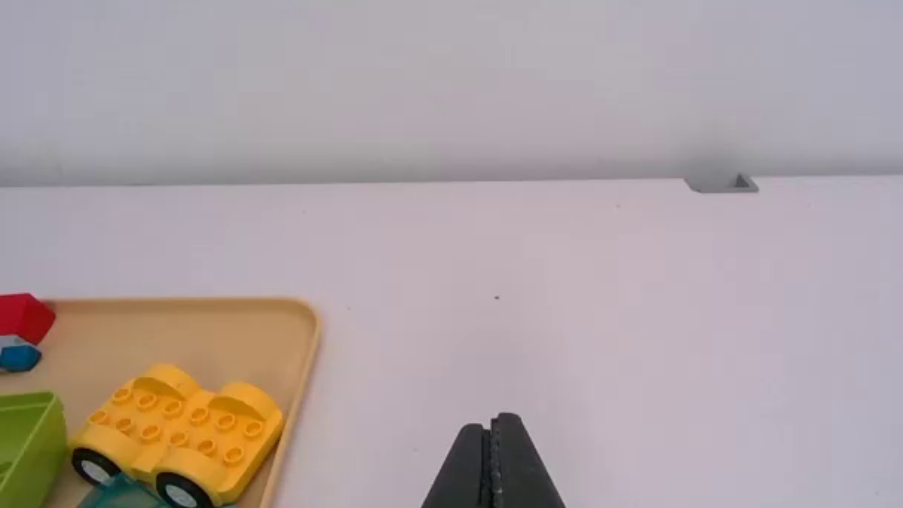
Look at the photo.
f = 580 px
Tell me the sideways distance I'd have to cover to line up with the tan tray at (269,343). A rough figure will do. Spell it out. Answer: Left by six inches
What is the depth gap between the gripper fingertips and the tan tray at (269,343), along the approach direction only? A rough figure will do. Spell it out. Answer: Nine inches
